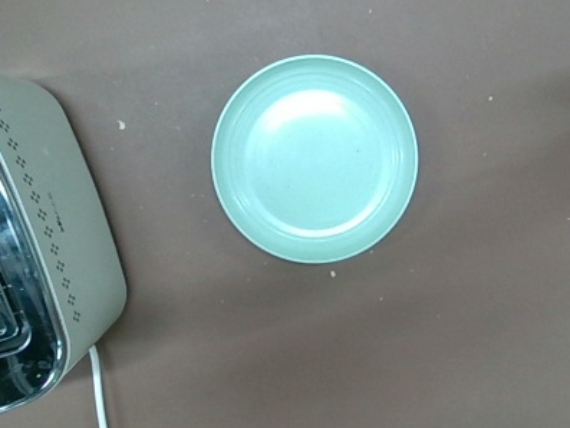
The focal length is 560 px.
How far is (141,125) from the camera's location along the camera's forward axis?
21.75 inches

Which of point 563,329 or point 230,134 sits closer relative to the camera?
point 230,134

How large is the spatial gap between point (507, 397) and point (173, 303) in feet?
1.24

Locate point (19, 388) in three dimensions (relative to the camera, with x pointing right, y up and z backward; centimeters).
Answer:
(-18.4, -12.2, -39.8)

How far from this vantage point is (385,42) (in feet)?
1.78

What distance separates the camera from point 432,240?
569 millimetres

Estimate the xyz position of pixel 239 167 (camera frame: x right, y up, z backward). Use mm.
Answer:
(-43, 45, -546)

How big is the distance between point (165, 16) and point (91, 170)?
0.535ft

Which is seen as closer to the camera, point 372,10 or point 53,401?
point 372,10

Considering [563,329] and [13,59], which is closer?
[13,59]

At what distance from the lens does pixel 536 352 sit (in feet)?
1.92

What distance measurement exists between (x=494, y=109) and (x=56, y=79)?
1.403 feet

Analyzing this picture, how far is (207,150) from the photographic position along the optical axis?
556 mm

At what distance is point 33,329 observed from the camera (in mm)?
394

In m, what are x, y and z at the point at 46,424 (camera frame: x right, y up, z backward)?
(-0.246, -0.218, -0.589)

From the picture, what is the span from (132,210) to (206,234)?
0.245ft

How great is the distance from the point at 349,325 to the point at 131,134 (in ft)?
0.95

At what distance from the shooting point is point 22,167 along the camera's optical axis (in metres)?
0.41

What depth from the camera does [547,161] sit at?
56.0cm

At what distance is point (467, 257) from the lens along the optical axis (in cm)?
57.2

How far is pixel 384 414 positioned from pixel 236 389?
0.16 meters
